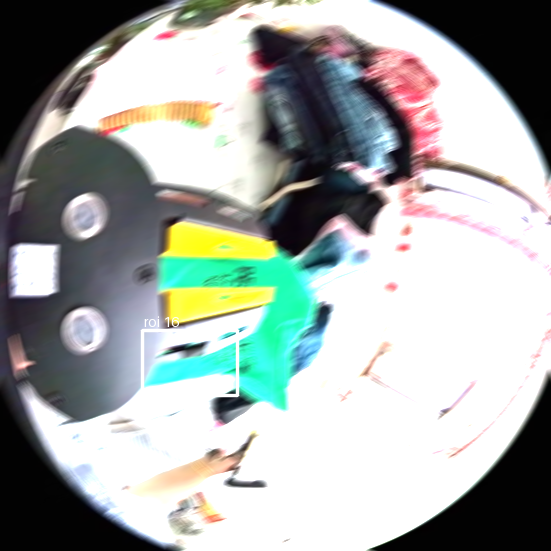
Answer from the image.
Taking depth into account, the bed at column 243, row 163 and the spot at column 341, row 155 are 29.6 centimeters apart.
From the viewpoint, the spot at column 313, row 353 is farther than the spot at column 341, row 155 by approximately 42.7 centimeters.
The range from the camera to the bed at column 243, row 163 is 43.6 centimeters.
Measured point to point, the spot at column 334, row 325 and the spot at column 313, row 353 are 78.8 centimeters apart.
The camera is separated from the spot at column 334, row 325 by 143.1 centimeters.
